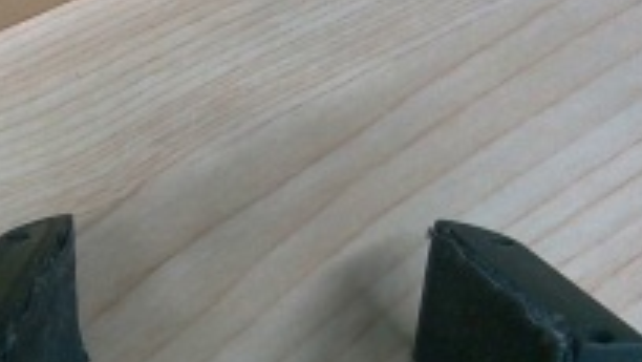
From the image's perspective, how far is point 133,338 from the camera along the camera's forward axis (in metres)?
0.10

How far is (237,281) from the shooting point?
11.1 cm

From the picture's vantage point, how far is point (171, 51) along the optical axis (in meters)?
0.13

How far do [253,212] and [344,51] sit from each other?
0.132ft

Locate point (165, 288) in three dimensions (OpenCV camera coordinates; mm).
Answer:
(-25, 17, 109)

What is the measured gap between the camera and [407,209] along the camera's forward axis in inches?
4.89

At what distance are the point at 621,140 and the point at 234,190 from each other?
7.3 cm

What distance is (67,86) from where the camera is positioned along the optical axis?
0.12m

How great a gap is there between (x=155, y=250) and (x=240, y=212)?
0.02 m

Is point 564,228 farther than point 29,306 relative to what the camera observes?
Yes

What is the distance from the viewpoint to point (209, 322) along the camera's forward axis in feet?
0.35

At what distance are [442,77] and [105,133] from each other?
0.214ft

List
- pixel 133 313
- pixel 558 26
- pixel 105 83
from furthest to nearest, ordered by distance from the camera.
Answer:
pixel 558 26 → pixel 105 83 → pixel 133 313

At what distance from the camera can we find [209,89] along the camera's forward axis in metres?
0.13

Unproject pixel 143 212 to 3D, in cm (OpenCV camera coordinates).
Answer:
(-3.1, 0.5, 11.5)

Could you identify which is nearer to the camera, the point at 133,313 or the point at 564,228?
the point at 133,313

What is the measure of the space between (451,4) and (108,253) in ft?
0.28

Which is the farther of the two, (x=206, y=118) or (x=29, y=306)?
(x=206, y=118)

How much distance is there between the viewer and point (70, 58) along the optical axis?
128mm

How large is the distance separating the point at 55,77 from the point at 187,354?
6.0 cm

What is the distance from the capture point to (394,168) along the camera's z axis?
12.8cm

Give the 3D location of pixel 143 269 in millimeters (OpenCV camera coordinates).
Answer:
(-29, 14, 110)

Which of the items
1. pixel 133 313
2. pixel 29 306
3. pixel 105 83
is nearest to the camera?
pixel 29 306
